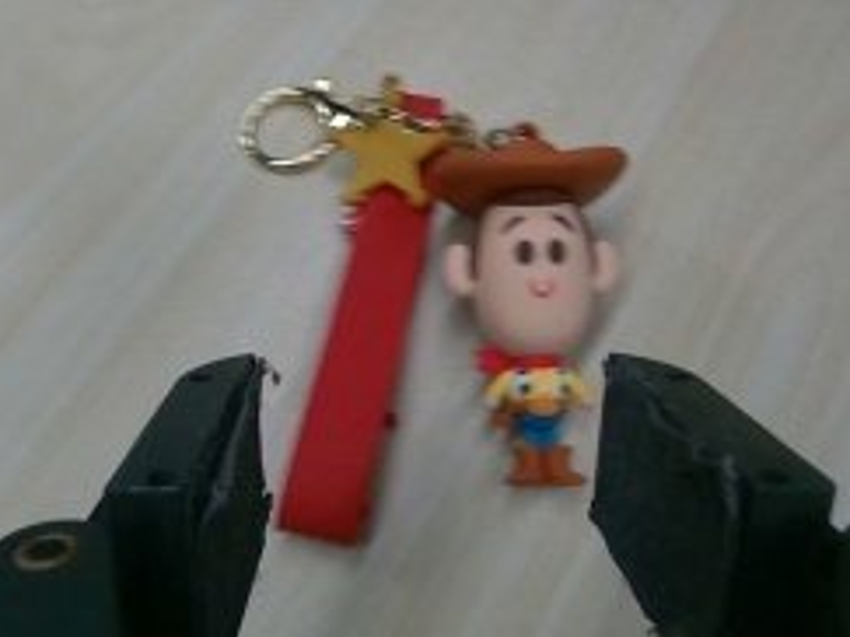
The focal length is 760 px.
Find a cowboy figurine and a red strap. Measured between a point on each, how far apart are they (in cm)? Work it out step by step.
Cowboy figurine: pixel (533, 274), depth ≈ 14.7 cm
Red strap: pixel (348, 418), depth ≈ 15.3 cm
Gap in the image plane ≈ 4.6 cm
Depth gap = 15.3 − 14.7 = 0.6 cm
Straight-line distance = √(gap in the image plane² + depth gap²) = √(4.6² + 0.6²) = 4.6 cm
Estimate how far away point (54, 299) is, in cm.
17.6
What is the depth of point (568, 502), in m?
0.155
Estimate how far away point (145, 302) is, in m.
0.175
